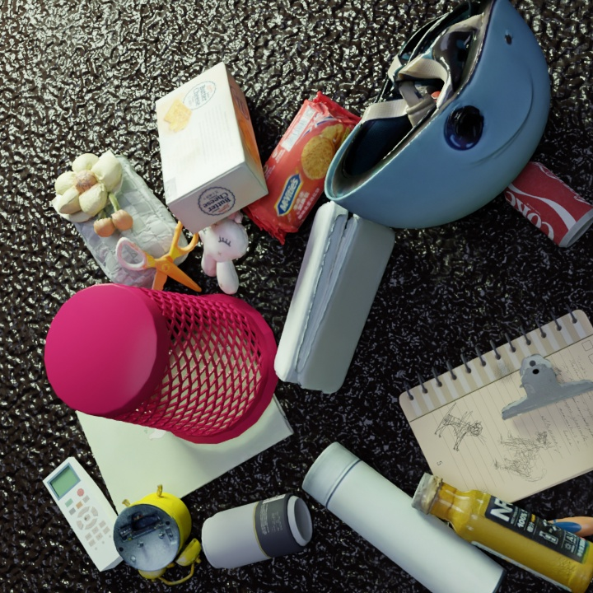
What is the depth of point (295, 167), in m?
0.854
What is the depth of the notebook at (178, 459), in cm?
93.8
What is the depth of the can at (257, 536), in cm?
86.2
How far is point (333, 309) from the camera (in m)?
0.796
